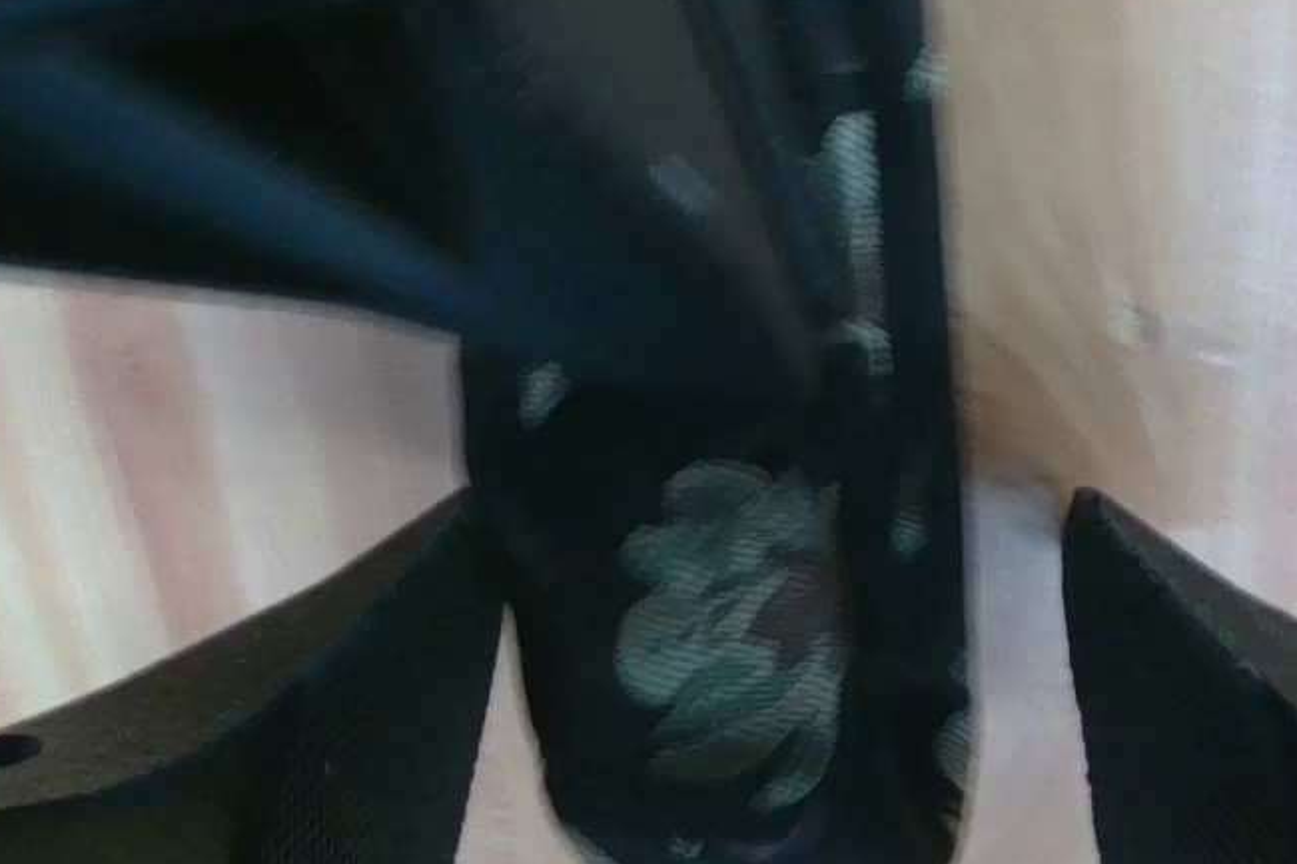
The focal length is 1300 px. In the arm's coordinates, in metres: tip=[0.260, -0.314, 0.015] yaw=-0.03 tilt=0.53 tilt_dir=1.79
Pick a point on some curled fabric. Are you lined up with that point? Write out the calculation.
Curled fabric: at (733, 535)
Spot straight below the gripper: (783, 521)
Gap right in the image ≈ -0.002 m
Gap up in the image ≈ 0.007 m
Image right, in the arm's axes = (cos(yaw), sin(yaw)) = (cos(-0.03), sin(-0.03)) = (1.000, -0.030)
Image up, in the arm's axes = (-sin(yaw), cos(yaw)) = (0.030, 1.000)
Move = gap right * image right + gap up * image up = -0.002 * (1.000, -0.030) + 0.007 * (0.030, 1.000) = (-0.002, 0.007) m
Goal = tip + move = (0.260, -0.314) + (-0.002, 0.007) = (0.258, -0.307) m
Distance to move = sqrt((-0.002)^2 + 0.007^2) = 0.007 m
Lined up (within 0.02 m)? 0.007 < 0.02, so yes
